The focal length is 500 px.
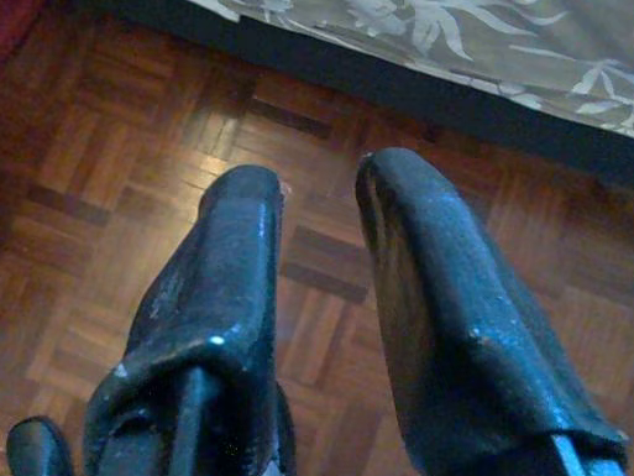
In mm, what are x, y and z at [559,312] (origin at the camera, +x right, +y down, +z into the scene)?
(352, 108, 729)

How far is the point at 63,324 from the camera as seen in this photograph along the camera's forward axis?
70.4 cm

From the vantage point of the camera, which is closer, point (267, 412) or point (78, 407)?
point (267, 412)

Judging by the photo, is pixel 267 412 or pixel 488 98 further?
pixel 488 98

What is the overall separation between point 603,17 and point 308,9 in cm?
26.6

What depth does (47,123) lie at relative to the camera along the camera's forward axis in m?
0.715

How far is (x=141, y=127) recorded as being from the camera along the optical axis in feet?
2.336

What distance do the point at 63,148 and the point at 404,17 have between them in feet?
1.721

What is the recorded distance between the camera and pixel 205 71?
712mm

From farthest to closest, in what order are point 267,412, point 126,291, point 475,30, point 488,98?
point 126,291
point 488,98
point 475,30
point 267,412

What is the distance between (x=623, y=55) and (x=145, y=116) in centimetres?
59.4

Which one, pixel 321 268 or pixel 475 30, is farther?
pixel 321 268

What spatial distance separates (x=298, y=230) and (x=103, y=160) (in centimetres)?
30.1

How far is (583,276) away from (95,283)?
2.308ft

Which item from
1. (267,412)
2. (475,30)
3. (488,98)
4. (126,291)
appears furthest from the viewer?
(126,291)

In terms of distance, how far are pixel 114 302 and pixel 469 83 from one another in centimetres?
54.9

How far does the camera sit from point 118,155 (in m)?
0.712

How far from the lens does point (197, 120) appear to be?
71.3cm

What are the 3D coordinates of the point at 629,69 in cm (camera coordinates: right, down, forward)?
(29.0, -15.6, 45.3)

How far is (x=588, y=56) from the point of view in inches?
17.63

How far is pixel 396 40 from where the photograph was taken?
0.498 metres

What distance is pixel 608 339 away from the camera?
2.380ft

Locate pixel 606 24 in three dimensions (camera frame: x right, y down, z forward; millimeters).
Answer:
(240, -178, 403)
